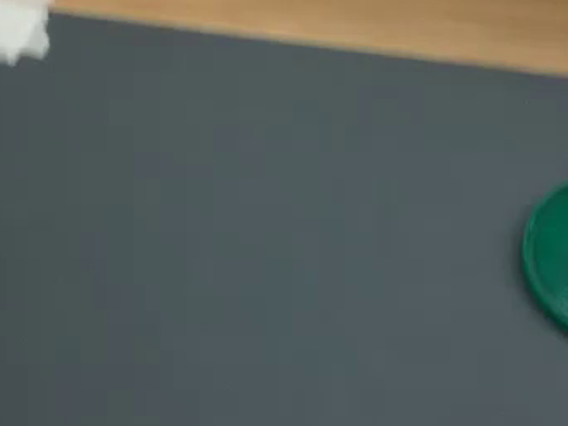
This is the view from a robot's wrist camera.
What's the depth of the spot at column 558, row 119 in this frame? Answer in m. 0.464 m.
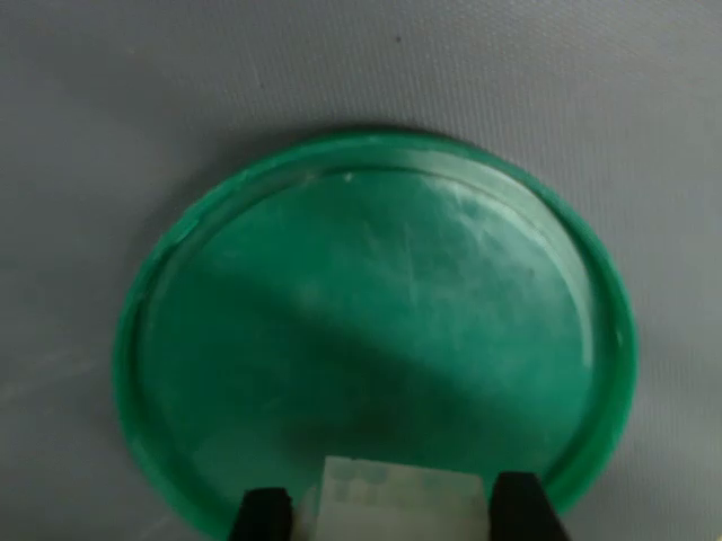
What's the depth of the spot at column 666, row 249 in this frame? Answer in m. 0.119 m.
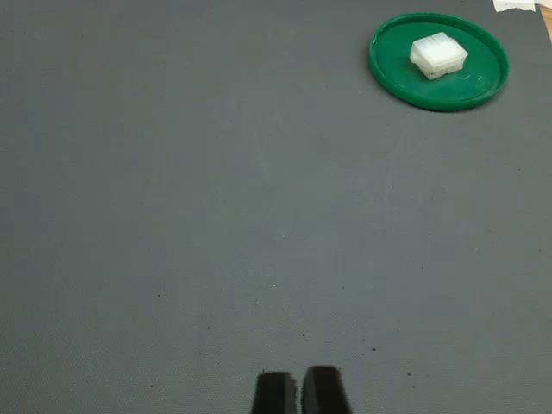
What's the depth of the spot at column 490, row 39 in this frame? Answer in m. 0.353 m.
